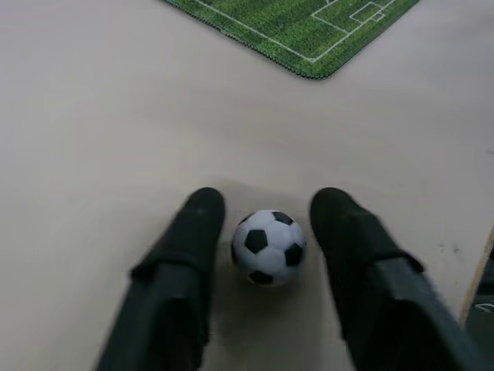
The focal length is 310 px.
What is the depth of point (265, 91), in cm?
14.4
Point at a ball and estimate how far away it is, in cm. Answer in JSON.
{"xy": [268, 243], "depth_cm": 8.9}
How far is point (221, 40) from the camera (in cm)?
16.7
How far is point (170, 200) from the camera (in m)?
0.10
